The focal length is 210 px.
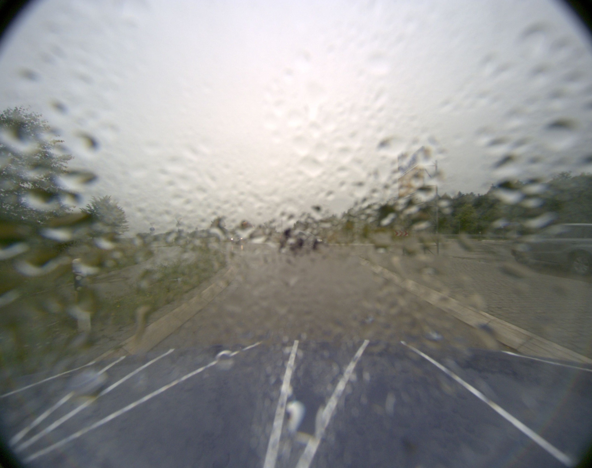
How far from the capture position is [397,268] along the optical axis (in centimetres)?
729

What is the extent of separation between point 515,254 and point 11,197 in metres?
21.3

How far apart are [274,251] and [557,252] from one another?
46.3 feet

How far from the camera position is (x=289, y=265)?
9659 mm

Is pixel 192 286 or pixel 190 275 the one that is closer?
pixel 192 286

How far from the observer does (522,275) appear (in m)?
6.01

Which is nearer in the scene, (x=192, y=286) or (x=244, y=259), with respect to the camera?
(x=192, y=286)

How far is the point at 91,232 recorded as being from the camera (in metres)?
20.3

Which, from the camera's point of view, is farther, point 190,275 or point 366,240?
point 366,240

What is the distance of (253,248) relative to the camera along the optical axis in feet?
62.1

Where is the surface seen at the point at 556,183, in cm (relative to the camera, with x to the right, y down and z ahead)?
(4828, -983, 3879)

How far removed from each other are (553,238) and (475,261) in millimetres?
2444

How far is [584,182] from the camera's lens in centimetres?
3710

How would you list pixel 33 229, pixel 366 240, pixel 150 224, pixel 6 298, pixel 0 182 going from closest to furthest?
pixel 6 298
pixel 0 182
pixel 33 229
pixel 366 240
pixel 150 224

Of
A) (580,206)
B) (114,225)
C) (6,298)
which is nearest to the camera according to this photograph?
(6,298)

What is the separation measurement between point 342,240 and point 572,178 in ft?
171

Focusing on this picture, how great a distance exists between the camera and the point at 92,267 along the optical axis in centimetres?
750

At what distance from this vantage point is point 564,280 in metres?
5.89

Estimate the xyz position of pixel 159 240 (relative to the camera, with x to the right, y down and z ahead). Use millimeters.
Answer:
(-33476, 1076, 50628)

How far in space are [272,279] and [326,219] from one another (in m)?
25.3

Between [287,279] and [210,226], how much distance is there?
44184 mm

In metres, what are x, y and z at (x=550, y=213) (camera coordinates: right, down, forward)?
(45.68, -4.13, 37.56)

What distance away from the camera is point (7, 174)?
23.5 ft
